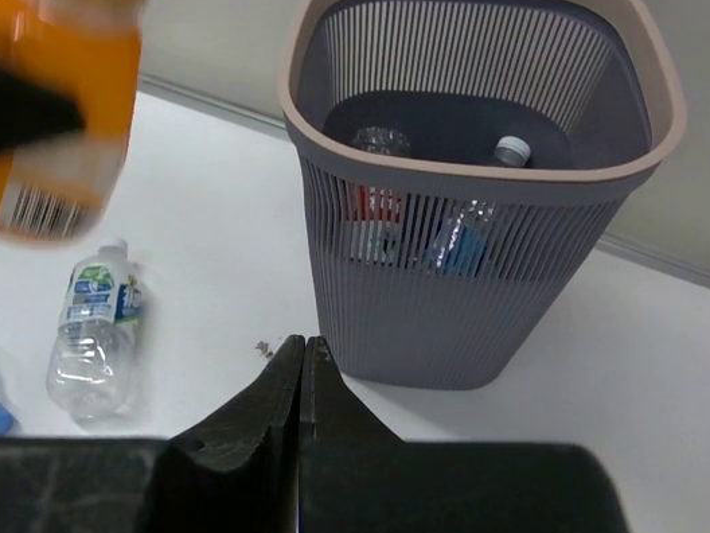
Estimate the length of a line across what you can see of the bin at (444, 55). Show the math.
True size ≈ 19.5 cm
Edges: (303, 174), (650, 174)
Apparent size = 650 − 303 = 347 px
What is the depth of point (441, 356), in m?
0.459
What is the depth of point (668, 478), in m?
0.472
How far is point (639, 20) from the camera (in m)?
0.360
